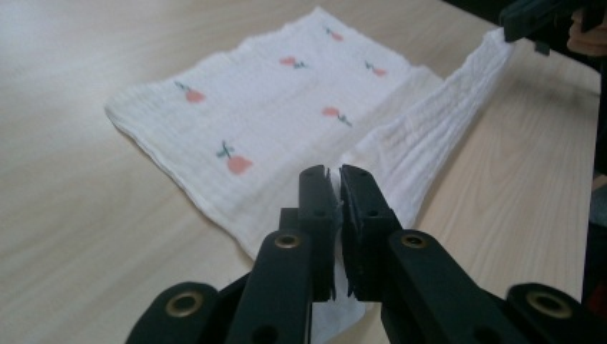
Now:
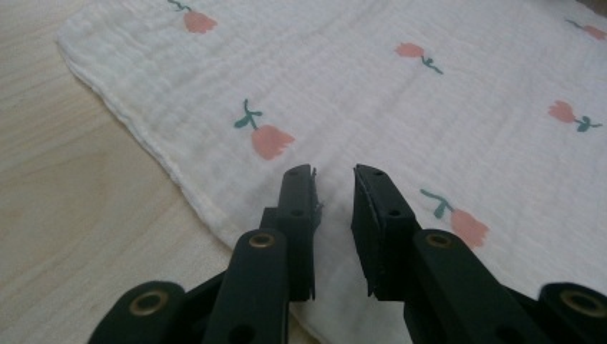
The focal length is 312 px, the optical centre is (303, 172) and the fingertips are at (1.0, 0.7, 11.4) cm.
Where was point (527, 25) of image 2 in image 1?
[411, 96]
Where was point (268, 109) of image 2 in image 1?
[238, 147]
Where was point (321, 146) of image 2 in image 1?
[269, 168]
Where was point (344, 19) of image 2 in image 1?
[288, 93]
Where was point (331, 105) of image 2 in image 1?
[277, 144]
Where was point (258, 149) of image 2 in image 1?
[231, 169]
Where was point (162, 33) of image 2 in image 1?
[172, 103]
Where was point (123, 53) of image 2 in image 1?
[148, 115]
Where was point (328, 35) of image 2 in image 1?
[277, 103]
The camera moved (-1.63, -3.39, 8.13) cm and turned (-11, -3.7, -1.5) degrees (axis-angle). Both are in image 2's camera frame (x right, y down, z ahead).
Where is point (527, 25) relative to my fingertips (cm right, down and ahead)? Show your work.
Match in image 1: (411, 96)
Lens distortion: small
Without the rotation = (411, 96) rotated by (11, 3.7, 1.5) degrees = (446, 29)
Disparity in x = 446 − 527 = -81 px
Pixels from centre = 446 − 303 = 143 px
Depth = (focal length × move right − pixels from centre × move ahead) ÷ disparity = (312 × (-1.63) − 143 × 8.13) ÷ (-81) = (-508.56 − 1162.59) ÷ (-81) = -1671.15 ÷ (-81) = 20.6 cm
Right of the camera ≈ 15.0 cm
Down from the camera ≈ -9.8 cm
Offset = (right, down, depth) − fingertips = (15.0, -9.8, 20.6) − (1.0, 0.7, 11.4) = (14.0, -10.5, 9.2) cm
Between the fingers? no
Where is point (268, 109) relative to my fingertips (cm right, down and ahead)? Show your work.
Match in image 1: (238, 147)
Lens distortion: small
Without the rotation = (238, 147) rotated by (11, 3.7, 1.5) degrees = (258, 84)
Disparity in y = 84 − 109 = -25 px
Pixels from centre = 84 − 172 = -88 px
Depth = (focal length × move down − pixels from centre × move ahead) ÷ disparity = (312 × (-3.39) − (-88) × 8.13) ÷ (-25) = (-1057.68 − (-715.44)) ÷ (-25) = -342.24 ÷ (-25) = 13.7 cm
Right of the camera = (x − centre x) × depth ÷ focal length = (268 − 303) × 13.7 ÷ 312 = -1.5 cm
Down from the camera = (y − centre y) × depth ÷ focal length = (109 − 172) × 13.7 ÷ 312 = -2.8 cm
Offset = (right, down, depth) − fingertips = (-1.5, -2.8, 13.7) − (1.0, 0.7, 11.4) = (-2.5, -3.5, 2.3) cm
Between the fingers? no
